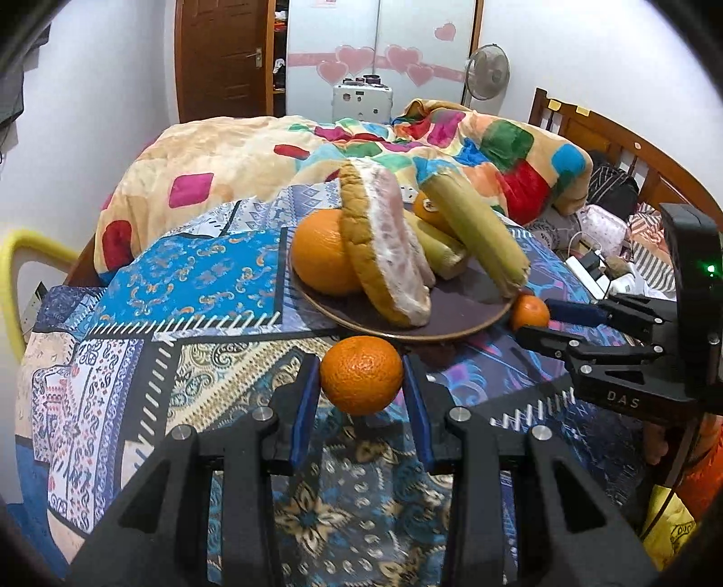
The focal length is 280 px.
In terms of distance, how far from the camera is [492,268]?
186 millimetres

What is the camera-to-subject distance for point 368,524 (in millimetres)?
99

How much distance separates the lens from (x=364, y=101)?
1372 millimetres

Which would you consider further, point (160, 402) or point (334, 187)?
point (334, 187)

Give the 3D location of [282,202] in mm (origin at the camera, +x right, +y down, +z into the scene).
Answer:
(-123, -137, 400)

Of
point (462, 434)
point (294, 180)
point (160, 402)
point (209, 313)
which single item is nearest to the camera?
point (462, 434)

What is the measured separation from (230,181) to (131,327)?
1.159ft

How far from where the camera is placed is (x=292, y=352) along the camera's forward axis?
0.17 meters

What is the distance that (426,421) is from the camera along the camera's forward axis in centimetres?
7.4

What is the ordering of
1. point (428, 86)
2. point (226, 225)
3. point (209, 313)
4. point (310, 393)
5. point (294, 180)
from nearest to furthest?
1. point (310, 393)
2. point (209, 313)
3. point (226, 225)
4. point (294, 180)
5. point (428, 86)

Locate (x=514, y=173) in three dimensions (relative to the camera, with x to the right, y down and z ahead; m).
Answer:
(0.377, -0.294, 0.572)

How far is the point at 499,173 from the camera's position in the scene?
0.57m

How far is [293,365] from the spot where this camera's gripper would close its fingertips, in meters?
0.06

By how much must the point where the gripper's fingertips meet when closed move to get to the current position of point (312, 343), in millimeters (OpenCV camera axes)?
(-34, 0, 51)

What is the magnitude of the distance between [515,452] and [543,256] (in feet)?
0.95

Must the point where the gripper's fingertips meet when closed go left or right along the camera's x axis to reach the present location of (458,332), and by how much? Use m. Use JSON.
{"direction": "right", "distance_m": 0.059}

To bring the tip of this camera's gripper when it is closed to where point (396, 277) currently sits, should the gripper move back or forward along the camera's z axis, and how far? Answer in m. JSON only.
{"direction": "forward", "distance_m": 0.027}

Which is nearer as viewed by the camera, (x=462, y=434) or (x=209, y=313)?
(x=462, y=434)

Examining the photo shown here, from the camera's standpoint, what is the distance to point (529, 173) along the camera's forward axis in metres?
0.53

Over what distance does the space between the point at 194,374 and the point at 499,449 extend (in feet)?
0.58

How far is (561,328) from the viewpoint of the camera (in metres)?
0.20

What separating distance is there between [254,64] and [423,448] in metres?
2.70

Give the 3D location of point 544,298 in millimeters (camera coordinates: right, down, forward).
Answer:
(177, 7, 228)

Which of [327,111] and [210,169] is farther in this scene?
[327,111]

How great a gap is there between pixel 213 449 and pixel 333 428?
0.09m

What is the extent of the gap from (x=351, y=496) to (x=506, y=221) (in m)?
0.34

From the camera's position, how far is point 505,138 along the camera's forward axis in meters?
0.58
